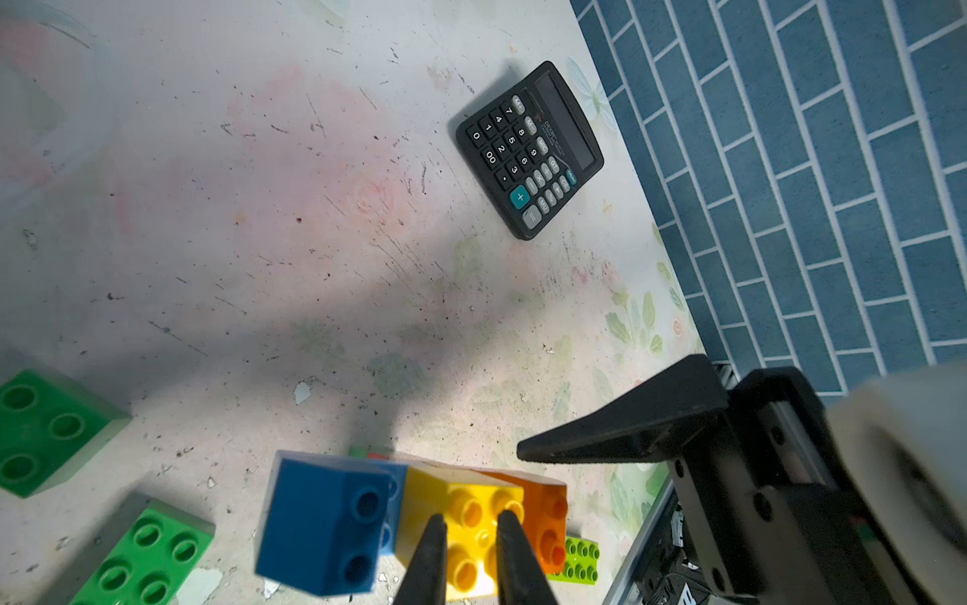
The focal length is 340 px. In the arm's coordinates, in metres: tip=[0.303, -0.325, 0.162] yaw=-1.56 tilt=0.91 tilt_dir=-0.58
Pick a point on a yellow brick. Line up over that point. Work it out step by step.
Yellow brick: at (465, 494)
Spot straight below the gripper: (454, 509)
Error right in the picture ≈ 0.003 m
Error up in the picture ≈ 0.003 m
Picture right, in the arm's axes = (cos(yaw), sin(yaw)) = (cos(-1.56), sin(-1.56)) = (0.011, -1.000)
Picture up, in the arm's axes = (-sin(yaw), cos(yaw)) = (1.000, 0.011)
Move = error right × picture right + error up × picture up = 0.003 × (0.011, -1.000) + 0.003 × (1.000, 0.011) = (0.003, -0.003) m
Target = tip + move = (0.303, -0.325) + (0.003, -0.003) = (0.306, -0.328) m
Length of the move = √(0.003² + (-0.003)²) = 0.004 m
Lined up already (within 0.02 m)? 0.004 < 0.02, so yes
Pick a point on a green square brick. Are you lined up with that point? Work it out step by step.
Green square brick: at (149, 563)
Spot straight below the gripper: (454, 509)
Error right in the picture ≈ -0.080 m
Error up in the picture ≈ -0.032 m
Picture right, in the arm's axes = (cos(yaw), sin(yaw)) = (cos(-1.56), sin(-1.56)) = (0.011, -1.000)
Picture up, in the arm's axes = (-sin(yaw), cos(yaw)) = (1.000, 0.011)
Move = error right × picture right + error up × picture up = -0.080 × (0.011, -1.000) + (-0.032) × (1.000, 0.011) = (-0.033, 0.080) m
Target = tip + move = (0.303, -0.325) + (-0.033, 0.080) = (0.270, -0.245) m
Length of the move = √((-0.033)² + 0.080²) = 0.087 m
Lined up (within 0.02 m)? 0.087 ≥ 0.02, so no
